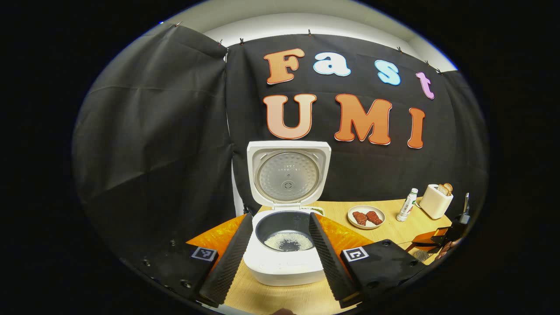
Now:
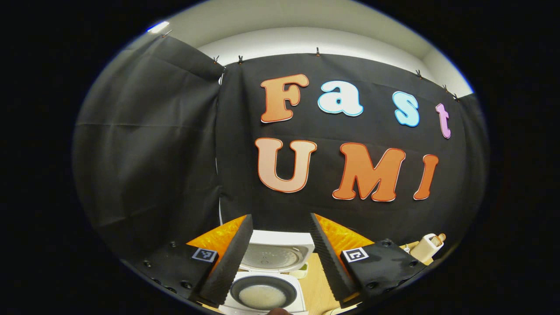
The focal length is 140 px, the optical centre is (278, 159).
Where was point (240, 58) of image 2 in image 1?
[242, 40]
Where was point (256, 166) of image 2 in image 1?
[265, 119]
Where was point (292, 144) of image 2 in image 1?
[296, 97]
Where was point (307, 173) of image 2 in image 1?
[310, 119]
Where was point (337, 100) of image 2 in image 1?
[329, 65]
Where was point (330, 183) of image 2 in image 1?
[331, 127]
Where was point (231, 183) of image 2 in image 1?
[242, 141]
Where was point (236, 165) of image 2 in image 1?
[247, 123]
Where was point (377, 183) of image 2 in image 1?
[372, 127]
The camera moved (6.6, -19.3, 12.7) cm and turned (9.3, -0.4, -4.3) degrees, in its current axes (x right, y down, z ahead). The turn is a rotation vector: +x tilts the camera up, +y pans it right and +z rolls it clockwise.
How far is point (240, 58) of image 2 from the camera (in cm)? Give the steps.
Same point in image 1: (242, 40)
Lens distortion: too large to triangulate
Estimated depth ≈ 88.9 cm
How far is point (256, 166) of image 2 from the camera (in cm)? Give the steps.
Same point in image 1: (265, 119)
Lens distortion: too large to triangulate
Estimated depth ≈ 81.7 cm
